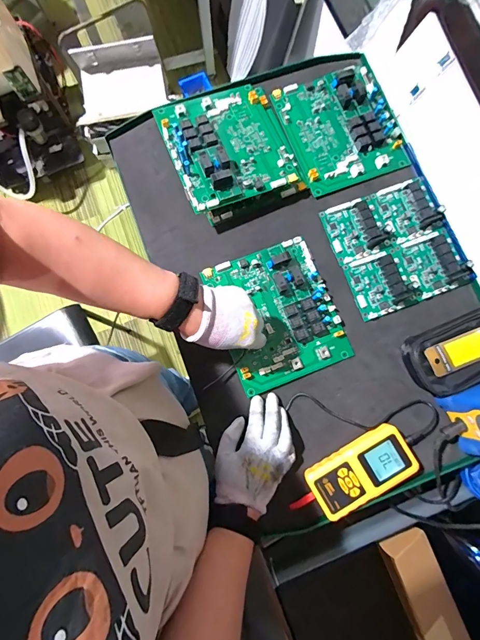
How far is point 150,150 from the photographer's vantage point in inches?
21.79

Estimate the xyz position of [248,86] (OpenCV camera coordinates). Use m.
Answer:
(0.013, -0.388, 0.565)

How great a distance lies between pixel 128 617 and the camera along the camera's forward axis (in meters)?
0.189

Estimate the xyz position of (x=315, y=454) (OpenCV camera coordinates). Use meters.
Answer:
(0.109, 0.193, 0.488)

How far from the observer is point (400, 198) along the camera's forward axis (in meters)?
0.544

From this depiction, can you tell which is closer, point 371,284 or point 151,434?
point 151,434

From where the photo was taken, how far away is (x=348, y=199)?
547 mm

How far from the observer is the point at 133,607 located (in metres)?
0.195

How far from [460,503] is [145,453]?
50.0 centimetres

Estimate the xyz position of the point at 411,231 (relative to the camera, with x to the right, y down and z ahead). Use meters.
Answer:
(0.272, -0.141, 0.537)

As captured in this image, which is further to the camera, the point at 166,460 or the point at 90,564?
the point at 166,460

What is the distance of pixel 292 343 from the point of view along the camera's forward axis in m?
0.506

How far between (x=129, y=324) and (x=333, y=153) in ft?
3.354

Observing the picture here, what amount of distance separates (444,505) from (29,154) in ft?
5.307

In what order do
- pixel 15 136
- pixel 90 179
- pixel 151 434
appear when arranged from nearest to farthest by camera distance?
pixel 151 434 < pixel 15 136 < pixel 90 179

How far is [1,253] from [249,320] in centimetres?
25.0

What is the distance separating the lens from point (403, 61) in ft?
2.735

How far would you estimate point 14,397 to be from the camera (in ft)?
0.662

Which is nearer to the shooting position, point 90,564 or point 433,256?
point 90,564

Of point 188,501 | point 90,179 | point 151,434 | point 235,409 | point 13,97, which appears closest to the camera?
point 151,434

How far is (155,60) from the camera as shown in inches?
43.09

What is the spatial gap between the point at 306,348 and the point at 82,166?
144.3 centimetres

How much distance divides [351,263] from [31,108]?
49.12 inches
